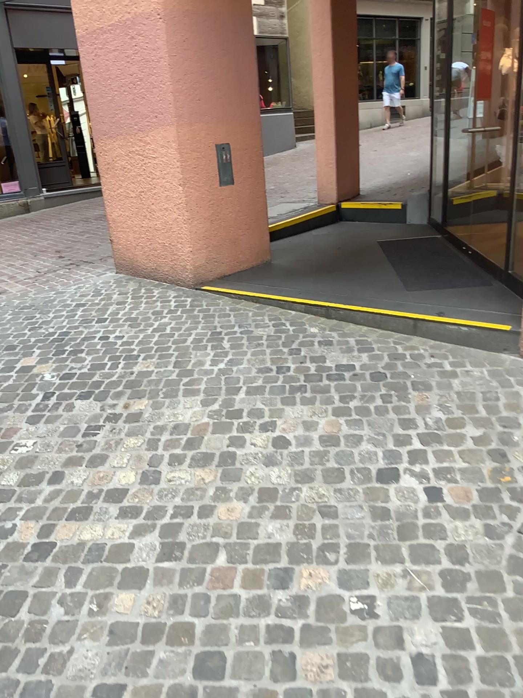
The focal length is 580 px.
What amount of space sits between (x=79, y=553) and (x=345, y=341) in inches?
74.8

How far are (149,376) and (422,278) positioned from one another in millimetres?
2070

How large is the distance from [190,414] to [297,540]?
1001 mm

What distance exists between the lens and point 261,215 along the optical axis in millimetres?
4898

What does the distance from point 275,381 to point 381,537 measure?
120cm

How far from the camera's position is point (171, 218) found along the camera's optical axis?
4.38 metres

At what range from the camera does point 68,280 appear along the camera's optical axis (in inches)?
193

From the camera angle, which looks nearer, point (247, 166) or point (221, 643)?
point (221, 643)

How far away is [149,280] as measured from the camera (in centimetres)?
472

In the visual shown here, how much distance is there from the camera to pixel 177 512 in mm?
2195

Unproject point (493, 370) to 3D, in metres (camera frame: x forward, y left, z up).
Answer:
(2.93, -1.18, -0.15)

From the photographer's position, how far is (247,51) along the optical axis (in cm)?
448

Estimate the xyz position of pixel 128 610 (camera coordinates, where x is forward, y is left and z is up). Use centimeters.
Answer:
(181, 41, -84)

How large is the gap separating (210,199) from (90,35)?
4.92ft

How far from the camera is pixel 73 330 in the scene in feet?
12.7

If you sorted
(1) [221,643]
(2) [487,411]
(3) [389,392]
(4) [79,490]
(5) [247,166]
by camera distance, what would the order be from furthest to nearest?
1. (5) [247,166]
2. (3) [389,392]
3. (2) [487,411]
4. (4) [79,490]
5. (1) [221,643]

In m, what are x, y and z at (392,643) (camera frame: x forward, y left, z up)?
(1.63, -0.37, -0.85)

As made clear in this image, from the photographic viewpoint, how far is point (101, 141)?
462 centimetres

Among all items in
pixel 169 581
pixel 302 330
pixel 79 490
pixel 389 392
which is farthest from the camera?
pixel 302 330

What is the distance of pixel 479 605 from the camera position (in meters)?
1.71

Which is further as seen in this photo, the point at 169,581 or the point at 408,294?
the point at 408,294

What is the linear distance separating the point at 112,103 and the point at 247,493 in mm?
3384

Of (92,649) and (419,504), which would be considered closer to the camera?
(92,649)
